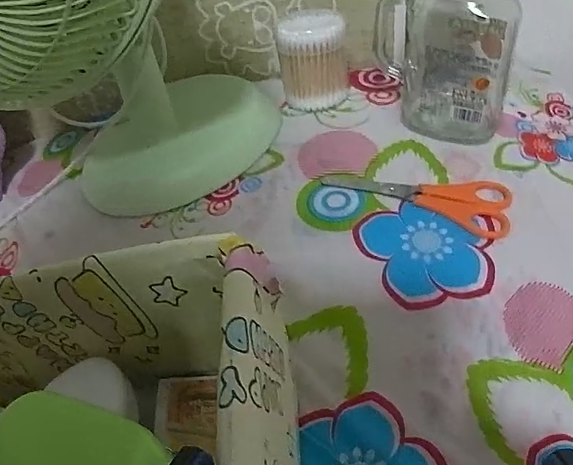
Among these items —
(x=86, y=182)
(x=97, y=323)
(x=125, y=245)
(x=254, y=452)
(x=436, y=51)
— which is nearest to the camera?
(x=254, y=452)

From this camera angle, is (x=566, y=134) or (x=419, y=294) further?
(x=566, y=134)

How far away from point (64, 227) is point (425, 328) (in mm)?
283

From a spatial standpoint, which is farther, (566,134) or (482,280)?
(566,134)

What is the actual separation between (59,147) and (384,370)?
399 millimetres

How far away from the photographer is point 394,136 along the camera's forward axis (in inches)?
13.19

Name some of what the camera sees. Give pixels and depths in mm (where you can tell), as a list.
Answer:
- glass jar mug (458, 57)
- orange-handled scissors (439, 200): 280 mm

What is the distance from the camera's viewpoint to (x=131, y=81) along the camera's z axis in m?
0.311

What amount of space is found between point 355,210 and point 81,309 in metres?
0.178

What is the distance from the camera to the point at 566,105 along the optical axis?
0.349 meters

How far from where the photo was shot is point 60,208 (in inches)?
14.00

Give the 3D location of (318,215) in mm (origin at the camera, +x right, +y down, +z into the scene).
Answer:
(20, -10, 288)

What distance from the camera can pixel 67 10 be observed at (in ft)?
0.580

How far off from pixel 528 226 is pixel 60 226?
1.134 ft

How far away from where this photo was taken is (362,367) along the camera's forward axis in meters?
0.212

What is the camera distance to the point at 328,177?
31.2 centimetres

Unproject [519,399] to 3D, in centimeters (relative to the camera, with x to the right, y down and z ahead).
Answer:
(11.1, 7.7, 18.4)

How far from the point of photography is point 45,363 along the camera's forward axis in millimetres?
192
